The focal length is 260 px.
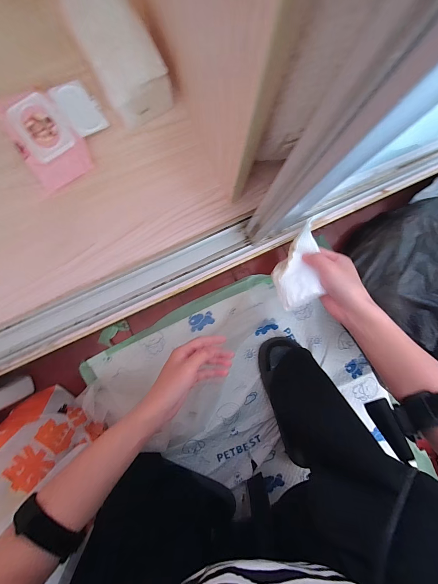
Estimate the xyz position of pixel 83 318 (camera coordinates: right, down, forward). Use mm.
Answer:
(-222, 43, 425)

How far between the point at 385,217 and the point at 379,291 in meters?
0.159

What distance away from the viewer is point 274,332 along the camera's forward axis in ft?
1.744

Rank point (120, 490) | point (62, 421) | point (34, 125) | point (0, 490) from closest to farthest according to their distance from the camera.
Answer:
point (0, 490)
point (34, 125)
point (62, 421)
point (120, 490)

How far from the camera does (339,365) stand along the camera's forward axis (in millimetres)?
547

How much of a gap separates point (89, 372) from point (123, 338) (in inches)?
3.60

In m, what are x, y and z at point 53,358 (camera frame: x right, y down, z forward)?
(-0.331, 0.133, 0.516)

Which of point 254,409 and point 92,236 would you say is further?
point 254,409

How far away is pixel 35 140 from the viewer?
0.399 metres

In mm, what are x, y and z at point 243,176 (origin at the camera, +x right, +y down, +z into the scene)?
(40, -191, 430)

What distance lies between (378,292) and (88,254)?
1.560 ft

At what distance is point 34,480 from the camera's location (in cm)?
36.8

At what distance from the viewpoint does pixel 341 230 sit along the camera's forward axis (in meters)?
0.556

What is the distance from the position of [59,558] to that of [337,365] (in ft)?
1.688

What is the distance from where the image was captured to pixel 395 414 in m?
0.315

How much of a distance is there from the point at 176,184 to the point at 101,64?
183mm

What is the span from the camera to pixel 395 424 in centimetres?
31.3

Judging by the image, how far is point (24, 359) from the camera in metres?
0.426

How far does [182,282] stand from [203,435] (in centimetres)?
31.2

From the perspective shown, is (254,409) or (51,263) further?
(254,409)

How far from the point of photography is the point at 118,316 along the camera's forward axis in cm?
43.4

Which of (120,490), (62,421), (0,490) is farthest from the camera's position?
(120,490)
